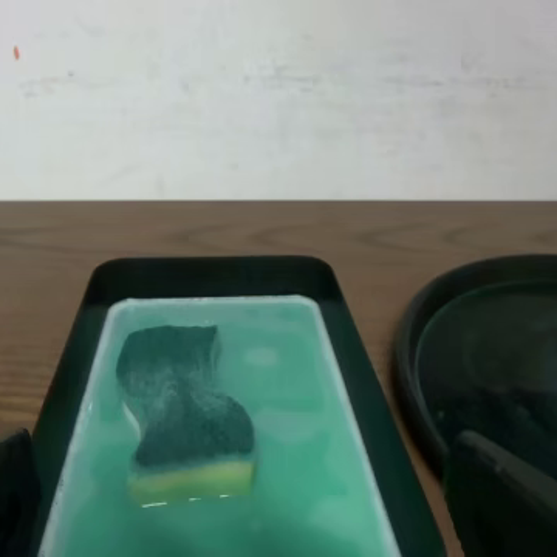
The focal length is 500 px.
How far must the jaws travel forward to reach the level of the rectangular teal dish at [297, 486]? 12.4 centimeters or so.
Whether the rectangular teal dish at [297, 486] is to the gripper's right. Yes
